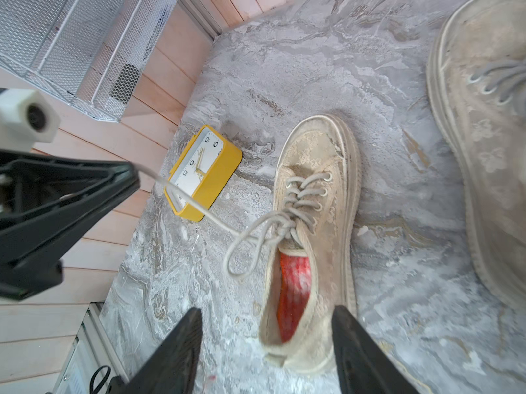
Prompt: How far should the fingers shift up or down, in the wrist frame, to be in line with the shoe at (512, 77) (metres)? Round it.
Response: up by 0.09 metres

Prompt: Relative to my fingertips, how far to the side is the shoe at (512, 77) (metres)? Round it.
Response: right by 0.18 metres

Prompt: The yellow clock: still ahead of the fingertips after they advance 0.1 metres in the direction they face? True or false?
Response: true

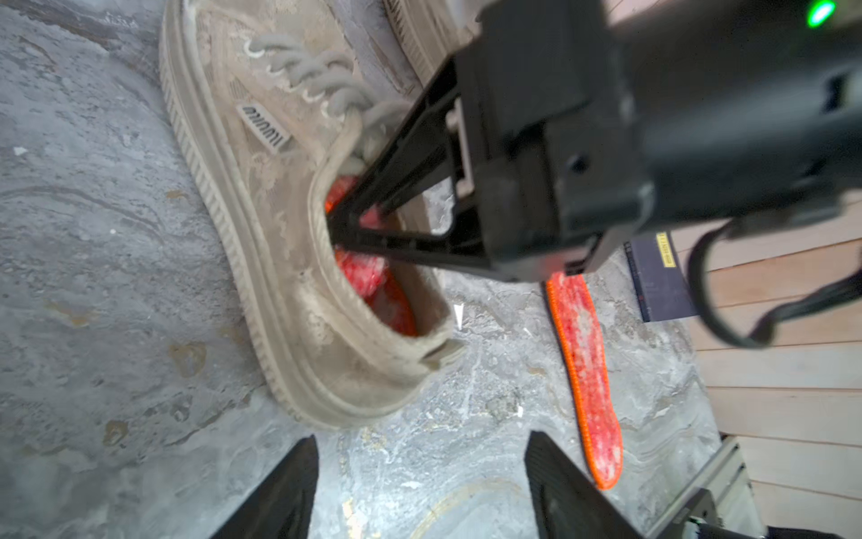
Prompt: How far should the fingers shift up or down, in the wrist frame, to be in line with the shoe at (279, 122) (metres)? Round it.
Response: up by 0.08 metres

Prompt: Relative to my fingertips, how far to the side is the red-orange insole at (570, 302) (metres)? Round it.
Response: right by 0.15 metres

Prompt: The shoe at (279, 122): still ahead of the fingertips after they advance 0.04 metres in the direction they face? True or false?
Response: true

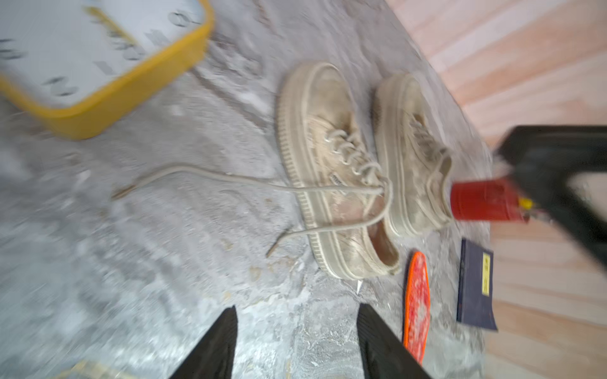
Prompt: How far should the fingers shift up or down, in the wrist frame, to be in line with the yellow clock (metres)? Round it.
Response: up by 0.10 metres

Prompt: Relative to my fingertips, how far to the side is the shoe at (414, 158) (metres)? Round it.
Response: right by 0.17 metres

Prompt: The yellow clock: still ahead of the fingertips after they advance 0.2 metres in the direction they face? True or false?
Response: false

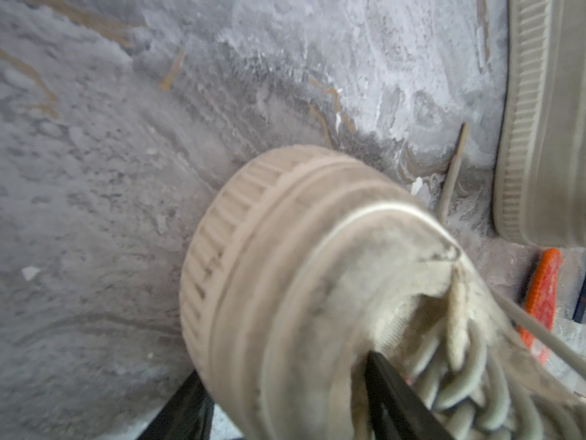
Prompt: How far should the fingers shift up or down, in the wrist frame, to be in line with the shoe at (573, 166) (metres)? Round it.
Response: up by 0.05 metres

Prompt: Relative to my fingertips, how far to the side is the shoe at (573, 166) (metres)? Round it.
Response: right by 0.16 metres

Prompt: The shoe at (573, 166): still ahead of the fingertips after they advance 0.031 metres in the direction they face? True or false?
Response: true

